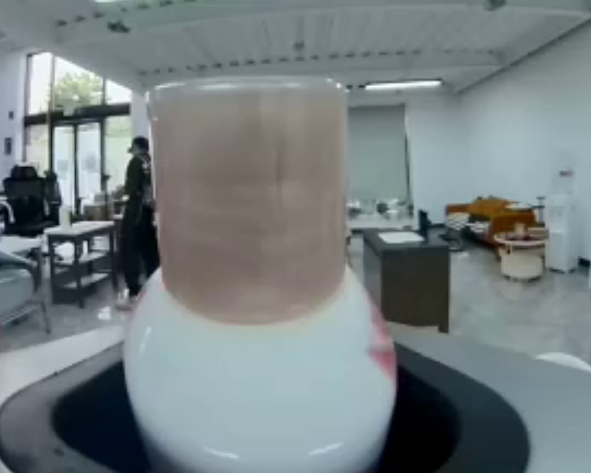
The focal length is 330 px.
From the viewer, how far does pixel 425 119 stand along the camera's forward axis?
17.311ft

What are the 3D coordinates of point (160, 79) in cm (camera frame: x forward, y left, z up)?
(428.4, 201.6, 226.8)

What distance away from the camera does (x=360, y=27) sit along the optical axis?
3183 millimetres

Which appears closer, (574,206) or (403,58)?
(574,206)

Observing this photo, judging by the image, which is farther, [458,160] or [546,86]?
[458,160]

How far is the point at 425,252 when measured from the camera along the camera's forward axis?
215.4 centimetres

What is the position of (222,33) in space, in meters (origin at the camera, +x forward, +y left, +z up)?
(3.147, 0.811, 2.223)

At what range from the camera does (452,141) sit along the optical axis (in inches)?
208.12

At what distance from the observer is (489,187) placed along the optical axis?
16.460 ft

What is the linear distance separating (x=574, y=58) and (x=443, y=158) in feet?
8.976

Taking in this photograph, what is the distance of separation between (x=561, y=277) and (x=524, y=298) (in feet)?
2.671

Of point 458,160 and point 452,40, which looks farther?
point 458,160

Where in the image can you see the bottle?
(252, 336)

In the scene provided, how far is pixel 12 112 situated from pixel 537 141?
31.360 ft

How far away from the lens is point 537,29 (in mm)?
3014

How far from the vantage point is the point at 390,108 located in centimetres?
547.2

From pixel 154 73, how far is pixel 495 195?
5.648m

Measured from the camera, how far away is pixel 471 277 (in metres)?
3.627
